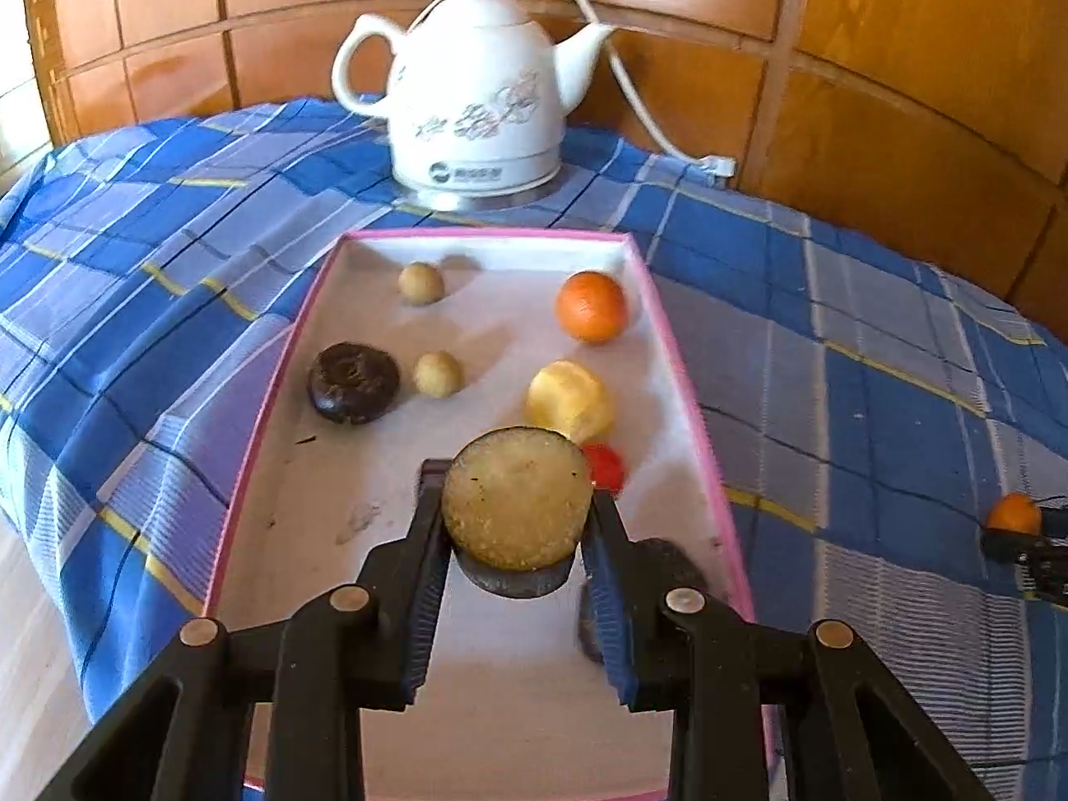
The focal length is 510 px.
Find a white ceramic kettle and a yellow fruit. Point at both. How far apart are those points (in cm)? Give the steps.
White ceramic kettle: pixel (478, 98), depth ~ 33.2 cm
Yellow fruit: pixel (569, 403), depth ~ 22.0 cm
Difference in the image plane ~ 21.9 cm
Depth difference = 33.2 - 22.0 = 11.2 cm
Distance = sqrt(difference in the image plane**2 + depth difference**2) = sqrt(21.9**2 + 11.2**2) = 24.6 cm
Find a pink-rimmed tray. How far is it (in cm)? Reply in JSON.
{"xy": [515, 726], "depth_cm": 14.5}
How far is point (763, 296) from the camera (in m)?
0.335
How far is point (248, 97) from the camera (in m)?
0.646
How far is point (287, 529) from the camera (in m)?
0.194
